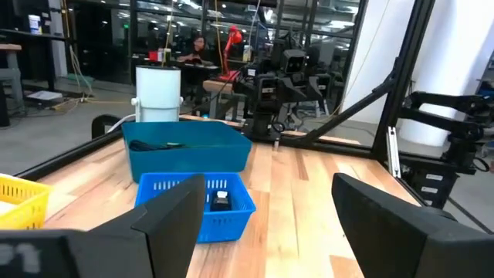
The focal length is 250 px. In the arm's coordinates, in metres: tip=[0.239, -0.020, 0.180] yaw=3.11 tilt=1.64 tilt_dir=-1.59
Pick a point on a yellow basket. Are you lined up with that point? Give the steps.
Yellow basket: at (25, 193)
Spot straight below the gripper: below the picture
Gap right in the picture ≈ -0.284 m
Gap up in the picture ≈ 0.192 m
Picture right, in the arm's axes = (cos(yaw), sin(yaw)) = (cos(3.11), sin(3.11)) = (-1.000, 0.032)
Picture up, in the arm's axes = (-sin(yaw), cos(yaw)) = (-0.032, -1.000)
Move = gap right × picture right + gap up × picture up = -0.284 × (-1.000, 0.032) + 0.192 × (-0.032, -1.000) = (0.278, -0.201) m
Goal = tip + move = (0.239, -0.020) + (0.278, -0.201) = (0.517, -0.221) m
Distance to move = √(0.278² + (-0.201)²) = 0.343 m
Lined up (within 0.02 m)? 0.343 ≥ 0.02, so no
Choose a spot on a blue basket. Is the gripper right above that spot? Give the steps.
Blue basket: at (217, 151)
Spot straight below the gripper: below the picture
Gap right in the picture ≈ -0.057 m
Gap up in the picture ≈ 0.385 m
Picture right, in the arm's axes = (cos(yaw), sin(yaw)) = (cos(3.11), sin(3.11)) = (-1.000, 0.032)
Picture up, in the arm's axes = (-sin(yaw), cos(yaw)) = (-0.032, -1.000)
Move = gap right × picture right + gap up × picture up = -0.057 × (-1.000, 0.032) + 0.385 × (-0.032, -1.000) = (0.045, -0.387) m
Goal = tip + move = (0.239, -0.020) + (0.045, -0.387) = (0.284, -0.407) m
Distance to move = √(0.045² + (-0.387)²) = 0.390 m
Lined up (within 0.02 m)? 0.390 ≥ 0.02, so no
